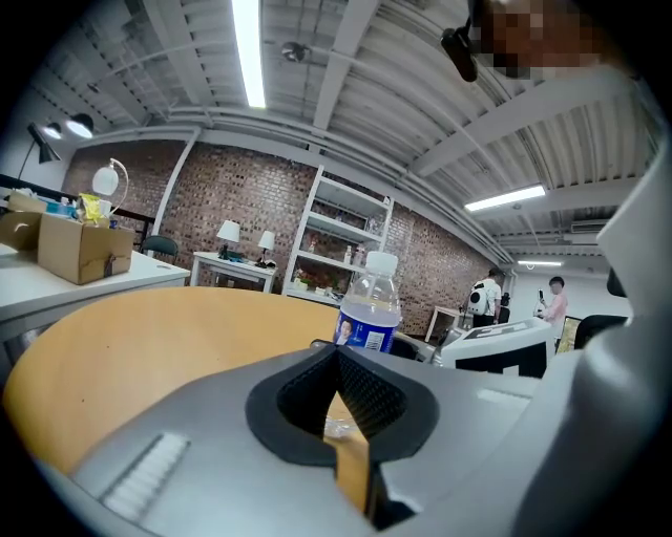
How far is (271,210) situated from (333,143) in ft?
4.149

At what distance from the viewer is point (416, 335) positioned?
284.1 centimetres

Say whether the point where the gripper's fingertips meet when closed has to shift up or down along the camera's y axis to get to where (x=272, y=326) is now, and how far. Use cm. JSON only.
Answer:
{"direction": "down", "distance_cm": 12.7}

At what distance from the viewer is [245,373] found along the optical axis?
6.8 centimetres

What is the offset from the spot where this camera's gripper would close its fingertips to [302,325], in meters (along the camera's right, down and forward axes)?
(-0.113, 0.145, 0.407)

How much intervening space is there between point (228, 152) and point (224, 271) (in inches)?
75.74

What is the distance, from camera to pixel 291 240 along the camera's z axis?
7.112 feet

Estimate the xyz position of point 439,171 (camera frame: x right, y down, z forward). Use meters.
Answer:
(1.739, -1.588, 2.075)

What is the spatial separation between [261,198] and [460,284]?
14.128 feet

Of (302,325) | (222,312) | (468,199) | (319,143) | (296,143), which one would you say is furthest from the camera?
(468,199)

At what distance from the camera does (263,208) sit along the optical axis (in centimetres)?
203.5

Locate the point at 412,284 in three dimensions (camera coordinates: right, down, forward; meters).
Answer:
(1.434, 0.311, 2.704)

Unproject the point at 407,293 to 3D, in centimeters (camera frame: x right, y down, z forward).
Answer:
(134.9, 46.2, 269.5)

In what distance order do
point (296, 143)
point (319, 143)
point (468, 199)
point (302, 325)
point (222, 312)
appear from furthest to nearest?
point (468, 199) > point (296, 143) > point (319, 143) > point (302, 325) > point (222, 312)

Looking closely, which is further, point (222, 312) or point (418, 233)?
point (418, 233)

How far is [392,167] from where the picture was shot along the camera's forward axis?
1.914 m

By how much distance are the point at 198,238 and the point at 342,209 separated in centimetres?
212.8

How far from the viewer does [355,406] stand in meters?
0.076

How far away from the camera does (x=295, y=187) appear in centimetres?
212.6

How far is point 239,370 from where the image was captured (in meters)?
0.069

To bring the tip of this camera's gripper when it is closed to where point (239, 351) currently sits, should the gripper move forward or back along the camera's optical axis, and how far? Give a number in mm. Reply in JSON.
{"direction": "forward", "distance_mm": 179}

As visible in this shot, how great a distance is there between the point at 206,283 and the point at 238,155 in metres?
1.955

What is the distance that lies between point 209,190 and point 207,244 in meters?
0.803

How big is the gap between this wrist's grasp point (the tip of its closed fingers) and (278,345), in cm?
32.5

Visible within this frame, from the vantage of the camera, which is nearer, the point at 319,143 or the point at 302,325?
the point at 302,325

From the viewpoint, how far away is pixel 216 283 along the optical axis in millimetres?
1881
